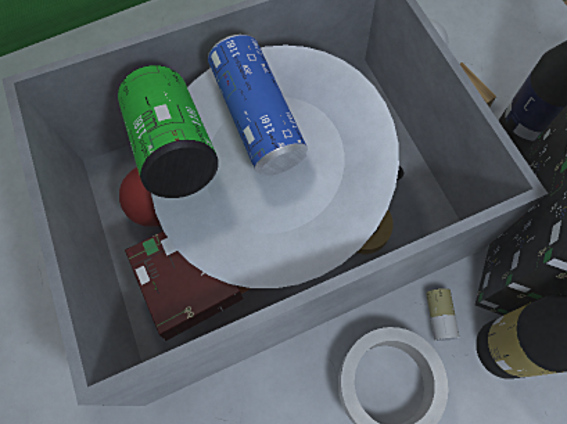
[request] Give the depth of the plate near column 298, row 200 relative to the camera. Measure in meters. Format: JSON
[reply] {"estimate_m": 0.499}
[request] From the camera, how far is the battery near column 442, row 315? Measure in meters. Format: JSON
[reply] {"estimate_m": 0.536}
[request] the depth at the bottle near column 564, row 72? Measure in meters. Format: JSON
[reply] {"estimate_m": 0.480}
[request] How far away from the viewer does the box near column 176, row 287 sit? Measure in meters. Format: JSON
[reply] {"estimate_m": 0.486}
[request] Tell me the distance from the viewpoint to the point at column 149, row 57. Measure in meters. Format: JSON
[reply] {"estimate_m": 0.516}
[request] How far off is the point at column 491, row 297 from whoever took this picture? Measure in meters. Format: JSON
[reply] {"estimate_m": 0.516}
